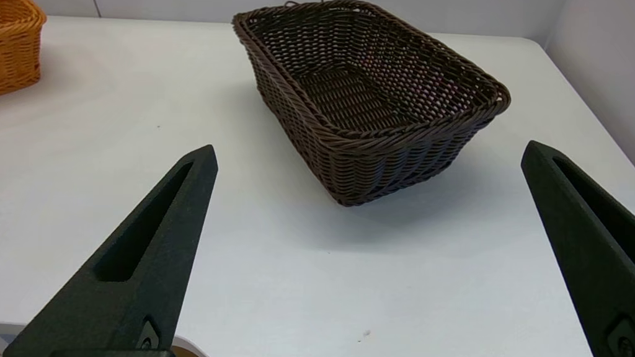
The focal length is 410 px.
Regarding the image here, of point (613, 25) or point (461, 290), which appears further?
point (613, 25)

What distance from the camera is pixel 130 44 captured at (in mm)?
681

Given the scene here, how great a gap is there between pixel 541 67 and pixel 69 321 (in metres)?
0.814

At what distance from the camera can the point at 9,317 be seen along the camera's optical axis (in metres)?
0.302

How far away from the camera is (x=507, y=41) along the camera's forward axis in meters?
0.784

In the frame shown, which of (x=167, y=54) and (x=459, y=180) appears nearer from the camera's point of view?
(x=459, y=180)

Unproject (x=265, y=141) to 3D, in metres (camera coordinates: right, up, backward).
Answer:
(-0.064, 0.046, -0.496)

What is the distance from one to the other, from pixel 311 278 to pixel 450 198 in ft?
0.613

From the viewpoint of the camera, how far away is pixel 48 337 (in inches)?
2.50

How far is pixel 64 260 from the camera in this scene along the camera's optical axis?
0.349 m

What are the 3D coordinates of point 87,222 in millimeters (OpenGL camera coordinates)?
(-231, -44, -381)

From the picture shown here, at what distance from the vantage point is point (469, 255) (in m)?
0.387

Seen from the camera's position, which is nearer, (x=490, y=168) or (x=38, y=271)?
(x=38, y=271)

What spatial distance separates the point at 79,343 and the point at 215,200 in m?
0.362

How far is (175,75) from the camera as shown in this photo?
60.7 cm

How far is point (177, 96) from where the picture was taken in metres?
0.560

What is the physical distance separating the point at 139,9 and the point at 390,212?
2.064 feet

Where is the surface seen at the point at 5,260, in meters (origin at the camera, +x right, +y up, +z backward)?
(-0.291, -0.076, -0.341)

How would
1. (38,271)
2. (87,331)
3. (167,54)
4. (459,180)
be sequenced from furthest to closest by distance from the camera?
(167,54), (459,180), (38,271), (87,331)

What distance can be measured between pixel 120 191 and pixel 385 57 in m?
0.380

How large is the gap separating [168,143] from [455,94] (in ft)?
1.137

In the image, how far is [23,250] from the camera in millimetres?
351

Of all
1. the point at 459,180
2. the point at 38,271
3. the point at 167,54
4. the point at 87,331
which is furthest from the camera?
the point at 167,54
